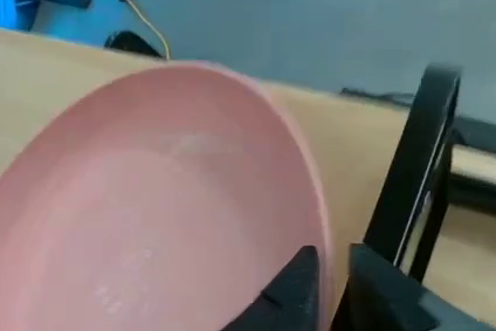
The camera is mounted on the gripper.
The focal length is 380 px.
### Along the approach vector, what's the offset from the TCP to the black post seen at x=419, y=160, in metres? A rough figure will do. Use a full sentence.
Looking down the gripper's axis, the fingertips are behind the black post seen at x=419, y=160 by 0.02m.

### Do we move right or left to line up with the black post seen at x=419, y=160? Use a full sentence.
The black post seen at x=419, y=160 lies to the gripper's right.

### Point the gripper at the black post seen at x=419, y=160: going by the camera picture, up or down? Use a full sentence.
For the jaws to point directly at the black post seen at x=419, y=160, the camera frame direction is up.

